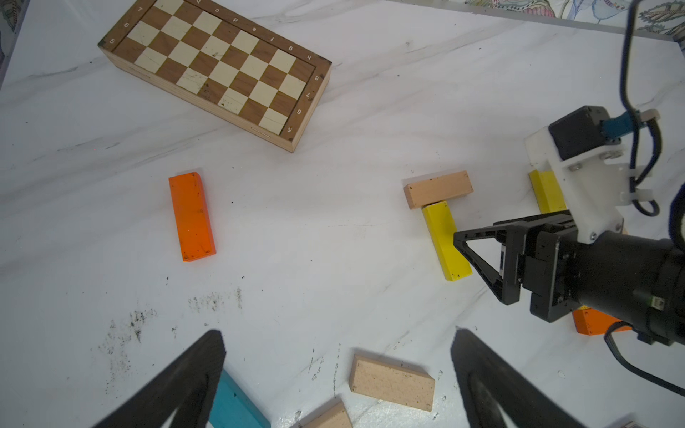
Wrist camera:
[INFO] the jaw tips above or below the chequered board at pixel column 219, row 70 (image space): below
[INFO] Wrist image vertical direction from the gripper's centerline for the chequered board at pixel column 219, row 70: up
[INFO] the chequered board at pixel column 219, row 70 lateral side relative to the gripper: left
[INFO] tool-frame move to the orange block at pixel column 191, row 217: left by 16.0 centimeters, down by 3.7 centimeters, forward by 16.5 centimeters
